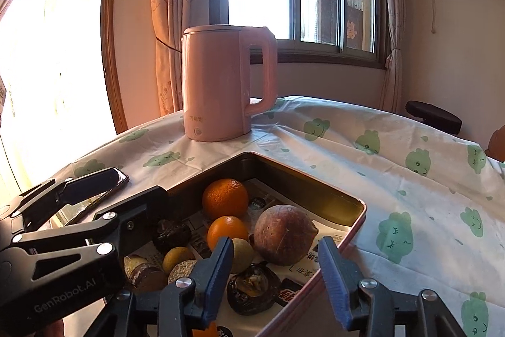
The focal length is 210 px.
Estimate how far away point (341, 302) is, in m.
0.073
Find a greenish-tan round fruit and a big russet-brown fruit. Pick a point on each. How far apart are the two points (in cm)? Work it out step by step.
Greenish-tan round fruit: pixel (242, 254), depth ≈ 14.0 cm
Big russet-brown fruit: pixel (284, 238), depth ≈ 14.8 cm
Offset across the image ≈ 3.0 cm
Depth offset = 14.8 - 14.0 = 0.8 cm
Total distance = √(offset across the image² + depth offset²) = √(3.0² + 0.8²) = 3.1 cm
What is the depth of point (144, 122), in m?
0.871
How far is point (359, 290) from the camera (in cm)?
7.3
